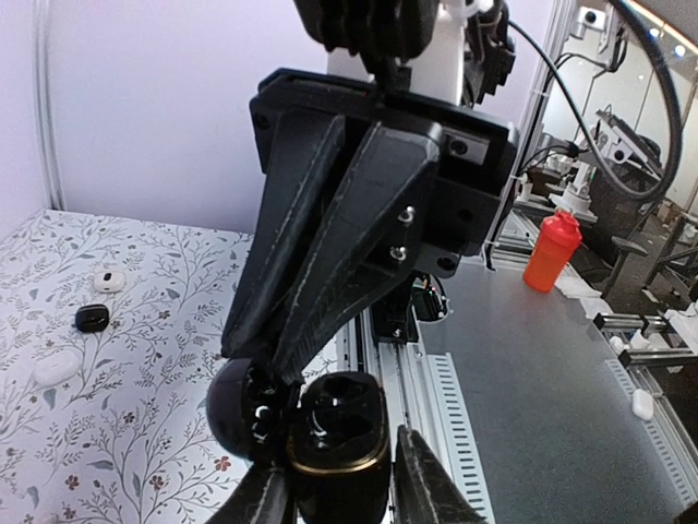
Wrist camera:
Which is at less depth: the point at column 615, row 455 or the point at column 249, row 491? The point at column 249, row 491.
Which is at less depth: the point at column 641, row 245 or the point at column 651, row 401? The point at column 651, row 401.
Which is at less depth: the point at column 360, row 177 or the point at column 567, row 284? The point at column 360, row 177.
From where this photo was taken, how far away is the point at column 464, row 321? A rough figure will do. About 60 centimetres.
Estimate the true distance between the point at column 651, row 401 and the point at column 567, row 284. A rough figure will do. About 36 centimetres.
Checking: how far is the point at column 615, row 455 from the point at column 464, row 321? A rough figure will do. About 34 centimetres.
Could you tell me how far apart the point at column 641, row 245 and the point at column 360, row 177 really are? A rough figure will do. About 201 centimetres.
